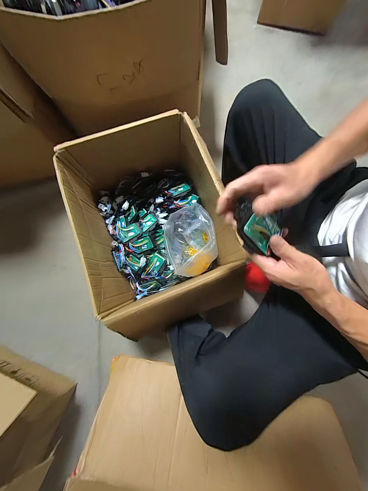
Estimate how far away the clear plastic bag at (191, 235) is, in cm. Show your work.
Opposite edges: (193, 203), (193, 277)
Actual size ≈ 27.5 cm
Size in pixels = 277 - 203 = 74 px
Focal length ≈ 170 px
Depth = focal length × actual size / size in pixels = 170 × 27.5 / 74 = 63.2 cm
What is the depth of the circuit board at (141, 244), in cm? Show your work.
Opposite edges: (130, 250), (151, 241)
Actual size ≈ 9.3 cm
Size in pixels = √((151 - 130)² + (250 - 241)²) = 23 px
Depth = focal length × actual size / size in pixels = 170 × 9.3 / 23 = 68.7 cm
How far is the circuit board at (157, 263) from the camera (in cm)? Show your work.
Opposite edges: (159, 254), (150, 272)
Actual size ≈ 8.0 cm
Size in pixels = √((159 - 150)² + (272 - 254)²) = 20 px
Depth = focal length × actual size / size in pixels = 170 × 8.0 / 20 = 68.0 cm
